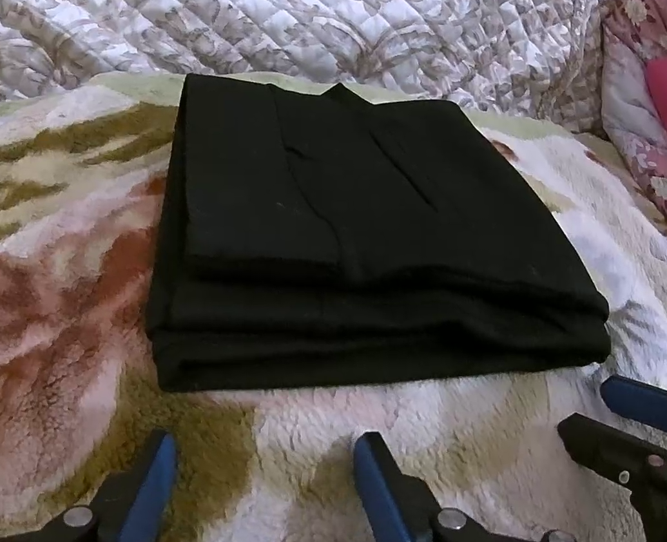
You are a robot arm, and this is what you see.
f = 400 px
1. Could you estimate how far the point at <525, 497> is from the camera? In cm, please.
Roughly 11.2 centimetres.
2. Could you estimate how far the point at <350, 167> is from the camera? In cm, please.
Roughly 19.3 centimetres.
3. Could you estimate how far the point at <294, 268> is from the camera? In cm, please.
Roughly 12.6 centimetres.
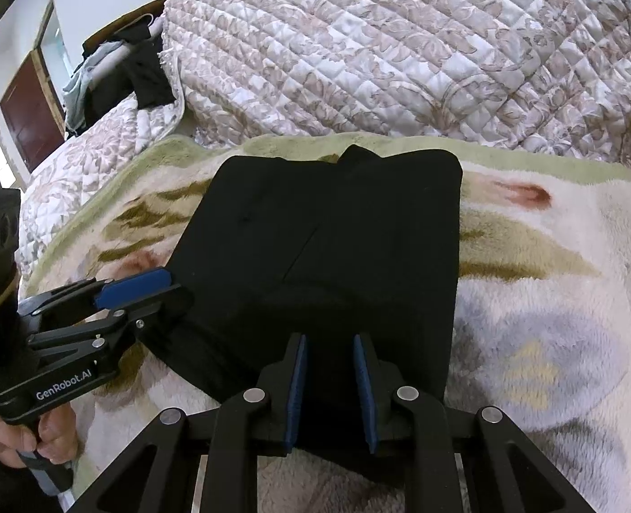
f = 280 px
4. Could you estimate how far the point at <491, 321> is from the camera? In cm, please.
Roughly 11.8 centimetres.
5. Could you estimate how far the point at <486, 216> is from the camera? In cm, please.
Roughly 16.1 centimetres.
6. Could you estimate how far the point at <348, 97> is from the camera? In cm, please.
Roughly 32.7 centimetres.
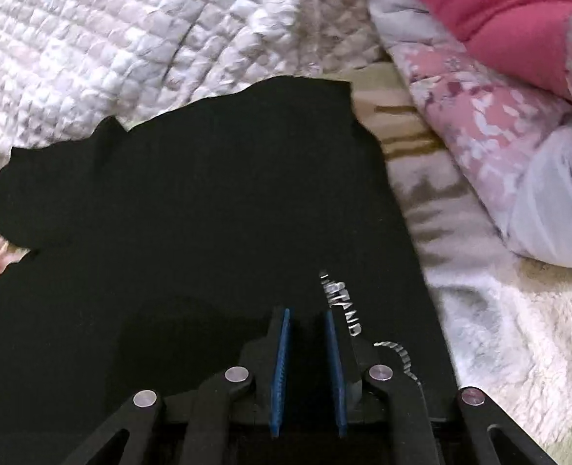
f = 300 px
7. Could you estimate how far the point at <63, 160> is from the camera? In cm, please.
Roughly 31.5 centimetres.
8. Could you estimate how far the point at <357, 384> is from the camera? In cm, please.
Roughly 7.2 centimetres.
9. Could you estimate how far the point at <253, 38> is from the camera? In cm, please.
Roughly 33.7 centimetres.
